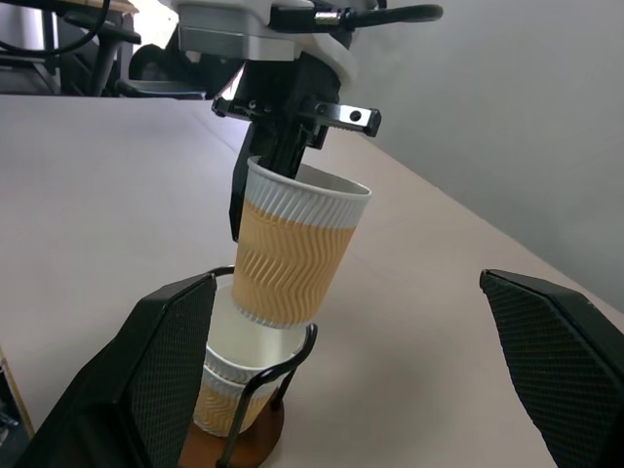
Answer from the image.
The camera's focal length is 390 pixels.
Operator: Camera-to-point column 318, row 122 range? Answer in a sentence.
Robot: The distance from the camera to point column 318, row 122 is 212 mm.
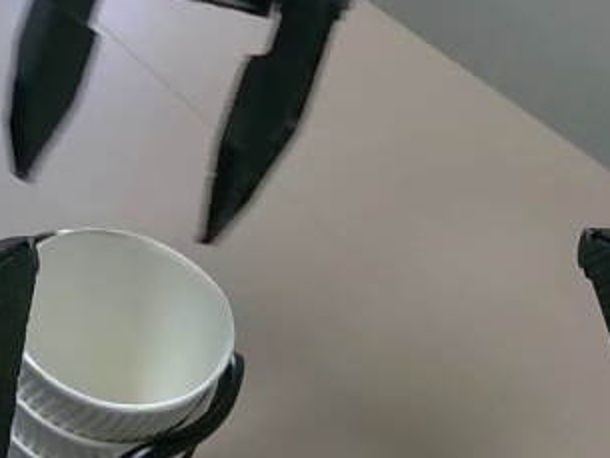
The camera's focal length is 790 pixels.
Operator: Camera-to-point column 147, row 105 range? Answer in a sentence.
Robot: The distance from the camera to point column 147, row 105 is 553 mm.
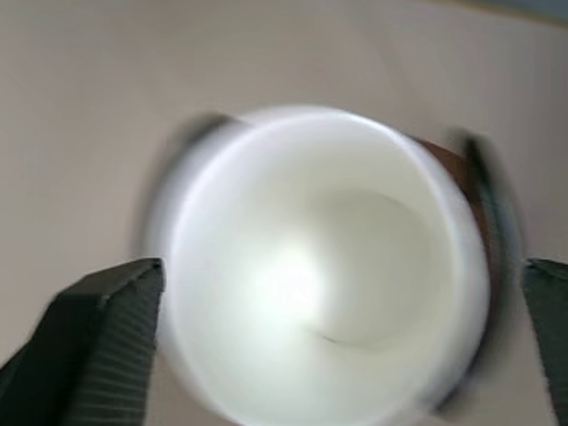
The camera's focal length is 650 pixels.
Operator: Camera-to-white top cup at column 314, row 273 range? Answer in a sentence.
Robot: The distance from the camera to the white top cup at column 314, row 273 is 224 mm.
